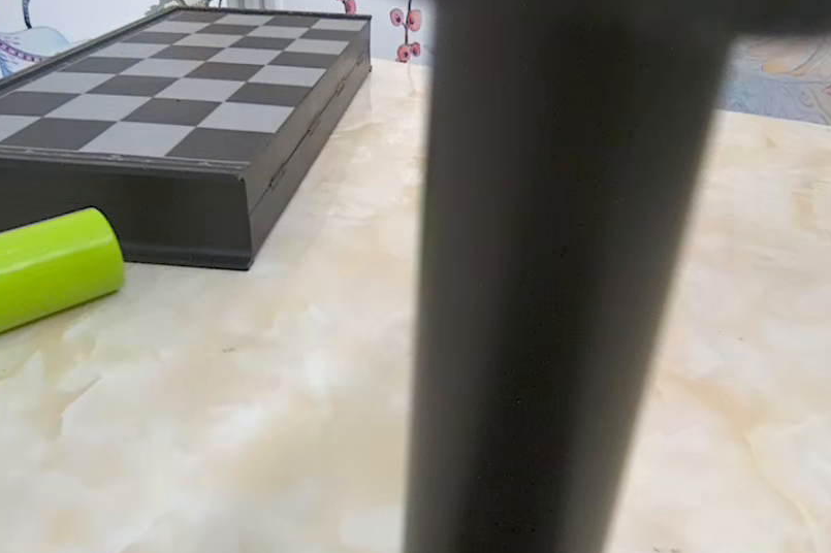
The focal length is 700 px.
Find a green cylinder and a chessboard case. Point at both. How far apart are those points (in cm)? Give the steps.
Green cylinder: pixel (34, 270), depth ≈ 22.9 cm
Chessboard case: pixel (171, 125), depth ≈ 30.7 cm
Gap in the image plane ≈ 6.4 cm
Depth gap = 30.7 − 22.9 = 7.8 cm
Straight-line distance = √(gap in the image plane² + depth gap²) = √(6.4² + 7.8²) = 10.1 cm
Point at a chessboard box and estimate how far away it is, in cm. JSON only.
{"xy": [185, 210], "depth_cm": 27.1}
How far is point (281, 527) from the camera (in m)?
0.17
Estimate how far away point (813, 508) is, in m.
0.18
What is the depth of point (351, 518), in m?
0.18
